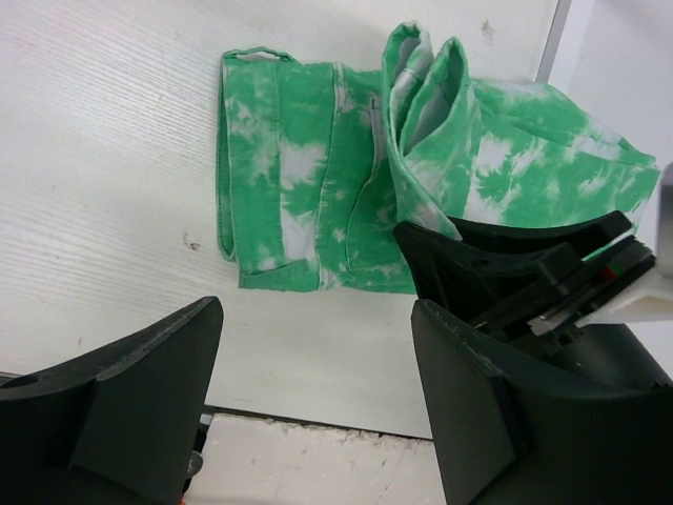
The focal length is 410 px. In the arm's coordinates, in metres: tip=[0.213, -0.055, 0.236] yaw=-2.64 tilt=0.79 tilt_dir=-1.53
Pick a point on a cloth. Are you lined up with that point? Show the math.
Cloth: pixel (334, 153)
Where the gripper would land if lowered vertically: (221, 233)
Error right in the image ≈ 0.088 m
Error up in the image ≈ 0.066 m
Image right, in the arm's axes = (cos(yaw), sin(yaw)) = (cos(-2.64), sin(-2.64)) = (-0.877, -0.481)
Image up, in the arm's axes = (-sin(yaw), cos(yaw)) = (0.481, -0.877)
Move = error right · image right + error up · image up = 0.088 · (-0.877, -0.481) + 0.066 · (0.481, -0.877) = (-0.045, -0.100) m
New position = tip + move = (0.213, -0.055) + (-0.045, -0.100) = (0.168, -0.155) m
Length of the move = √((-0.045)² + (-0.100)²) = 0.110 m
Lined up (within 0.02 m)? 0.110 ≥ 0.02, so no
